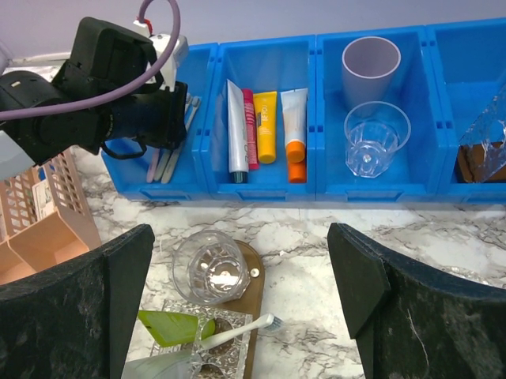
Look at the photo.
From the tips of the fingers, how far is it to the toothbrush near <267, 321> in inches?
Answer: It measures 5.7 in.
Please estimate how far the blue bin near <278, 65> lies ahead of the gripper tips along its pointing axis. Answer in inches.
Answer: 15.9 in ahead.
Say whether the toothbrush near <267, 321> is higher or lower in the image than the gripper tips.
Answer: In the image, the toothbrush near <267, 321> appears lower than the gripper tips.
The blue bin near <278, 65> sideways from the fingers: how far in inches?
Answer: Best guess: 2.1 in right.
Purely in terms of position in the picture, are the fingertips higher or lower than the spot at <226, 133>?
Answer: In the picture, the fingertips appear lower than the spot at <226, 133>.
